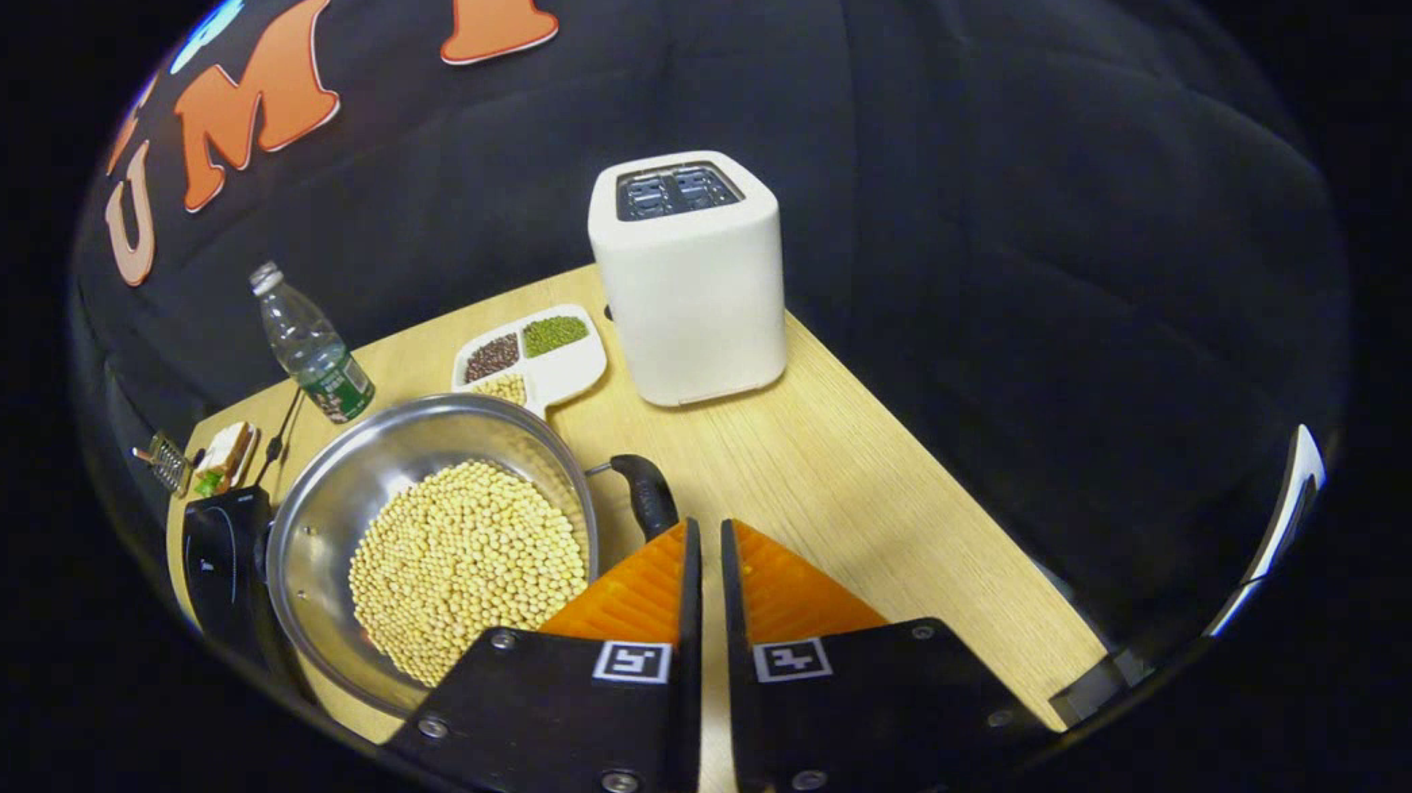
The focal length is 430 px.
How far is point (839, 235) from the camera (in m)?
0.733
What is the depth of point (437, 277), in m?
0.557
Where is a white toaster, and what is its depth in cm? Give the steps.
Pixel: (691, 276)
Opposite edges: (606, 293), (782, 260)
Size in the image = √((782 − 606)² + (293 − 260)²) = 179 px
Physical size ≈ 10.8 cm
Depth = focal length × physical size / size in the image = 430 × 10.8 / 179 = 25.9 cm
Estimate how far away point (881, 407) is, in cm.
28.4
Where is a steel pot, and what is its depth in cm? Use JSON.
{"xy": [430, 545], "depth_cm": 21.9}
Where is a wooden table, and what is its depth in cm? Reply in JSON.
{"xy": [903, 545], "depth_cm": 19.5}
